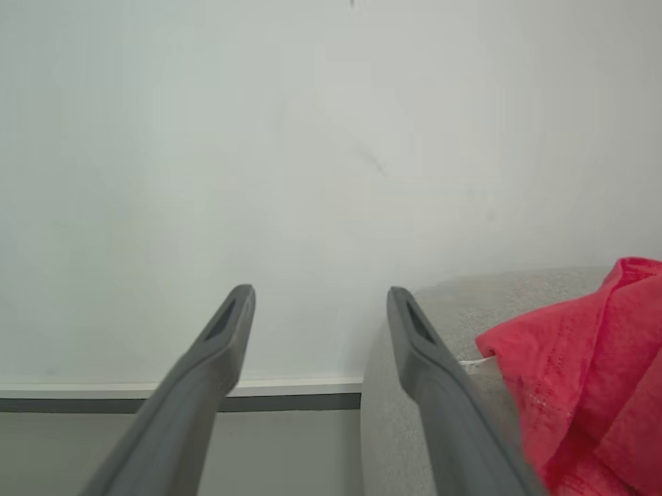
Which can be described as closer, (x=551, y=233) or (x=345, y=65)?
(x=345, y=65)

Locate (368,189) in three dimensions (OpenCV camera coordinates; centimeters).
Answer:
(4.5, -7.5, 43.6)

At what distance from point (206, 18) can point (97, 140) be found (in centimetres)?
19.3

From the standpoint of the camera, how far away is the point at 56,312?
49.9 centimetres

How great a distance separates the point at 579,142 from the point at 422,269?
0.246 metres

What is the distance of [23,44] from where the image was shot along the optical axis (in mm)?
359

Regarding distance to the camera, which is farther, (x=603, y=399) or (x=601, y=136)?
(x=601, y=136)

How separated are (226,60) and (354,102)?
147 mm

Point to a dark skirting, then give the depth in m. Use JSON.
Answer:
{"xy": [56, 402], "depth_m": 0.573}

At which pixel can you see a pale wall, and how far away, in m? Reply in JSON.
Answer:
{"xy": [230, 137], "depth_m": 0.407}

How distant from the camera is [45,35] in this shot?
35.7 centimetres

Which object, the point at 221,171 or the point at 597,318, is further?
the point at 221,171

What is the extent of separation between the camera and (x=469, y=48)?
37.6cm

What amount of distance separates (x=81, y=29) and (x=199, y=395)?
1.519 ft

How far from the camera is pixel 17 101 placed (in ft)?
1.251

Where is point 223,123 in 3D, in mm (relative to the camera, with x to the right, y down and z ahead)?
(-128, -146, 401)

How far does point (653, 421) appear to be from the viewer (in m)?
0.115

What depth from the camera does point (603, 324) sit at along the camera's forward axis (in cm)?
14.8

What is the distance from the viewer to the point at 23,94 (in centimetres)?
37.8
